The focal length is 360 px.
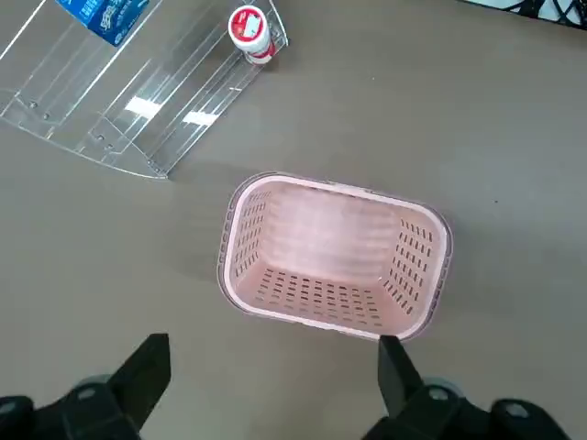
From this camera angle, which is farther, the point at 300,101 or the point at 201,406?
the point at 201,406

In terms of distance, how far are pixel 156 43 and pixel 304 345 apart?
0.602 metres

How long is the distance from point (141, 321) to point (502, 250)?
0.688 m

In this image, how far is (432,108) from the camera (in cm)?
60.4

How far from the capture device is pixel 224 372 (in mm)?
698

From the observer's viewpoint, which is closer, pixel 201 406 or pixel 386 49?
pixel 386 49

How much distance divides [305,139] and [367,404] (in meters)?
0.523

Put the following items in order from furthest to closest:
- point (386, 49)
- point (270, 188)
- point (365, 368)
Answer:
1. point (365, 368)
2. point (386, 49)
3. point (270, 188)

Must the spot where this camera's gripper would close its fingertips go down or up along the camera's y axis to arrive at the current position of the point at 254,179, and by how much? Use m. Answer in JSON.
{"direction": "up", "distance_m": 0.110}

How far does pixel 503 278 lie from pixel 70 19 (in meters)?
0.887

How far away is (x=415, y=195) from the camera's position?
0.628m

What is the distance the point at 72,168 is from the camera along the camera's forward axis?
646mm

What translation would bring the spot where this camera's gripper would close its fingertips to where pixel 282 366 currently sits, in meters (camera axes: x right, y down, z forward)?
(-0.017, 0.224, 0.535)

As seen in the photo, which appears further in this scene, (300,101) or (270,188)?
(300,101)

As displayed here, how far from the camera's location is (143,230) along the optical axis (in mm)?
660

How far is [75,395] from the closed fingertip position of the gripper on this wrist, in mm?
80

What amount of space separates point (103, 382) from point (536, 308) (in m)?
0.749

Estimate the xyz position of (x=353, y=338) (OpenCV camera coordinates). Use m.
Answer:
(0.111, 0.216, 0.675)

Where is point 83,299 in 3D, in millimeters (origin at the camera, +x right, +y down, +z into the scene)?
(-412, 144, 686)

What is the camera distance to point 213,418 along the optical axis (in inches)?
28.13

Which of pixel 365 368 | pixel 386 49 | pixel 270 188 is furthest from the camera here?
pixel 365 368

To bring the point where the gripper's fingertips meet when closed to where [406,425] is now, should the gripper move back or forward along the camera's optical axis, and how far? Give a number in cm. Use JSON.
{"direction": "back", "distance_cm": 7.7}

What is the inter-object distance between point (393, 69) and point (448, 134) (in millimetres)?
145

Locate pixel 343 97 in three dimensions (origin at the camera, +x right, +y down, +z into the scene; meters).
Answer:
(0.083, -0.218, 0.607)

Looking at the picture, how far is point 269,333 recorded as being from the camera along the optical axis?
0.681 meters

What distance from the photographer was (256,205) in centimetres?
54.7

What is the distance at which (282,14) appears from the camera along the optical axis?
0.589 meters
